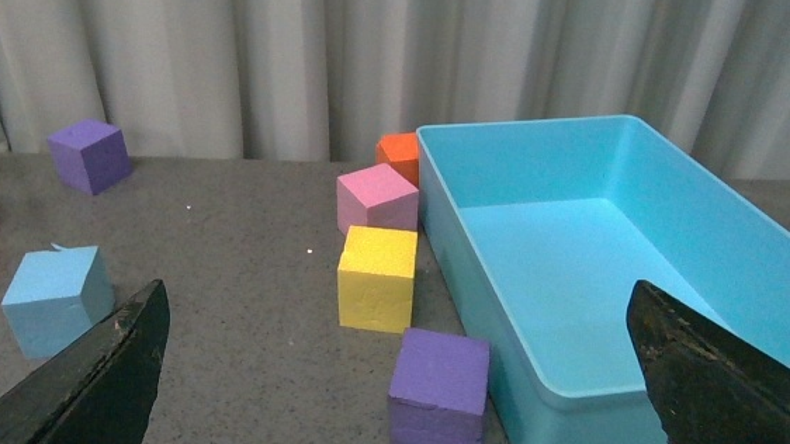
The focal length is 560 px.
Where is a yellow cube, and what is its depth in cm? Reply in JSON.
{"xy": [368, 255], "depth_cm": 43.5}
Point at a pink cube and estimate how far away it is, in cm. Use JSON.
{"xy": [376, 198], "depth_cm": 50.9}
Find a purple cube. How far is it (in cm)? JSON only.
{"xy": [440, 394], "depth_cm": 33.2}
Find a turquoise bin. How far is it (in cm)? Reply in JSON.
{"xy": [509, 415], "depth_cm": 35.4}
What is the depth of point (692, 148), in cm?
67.9
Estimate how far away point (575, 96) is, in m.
0.693
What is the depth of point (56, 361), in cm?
7.8
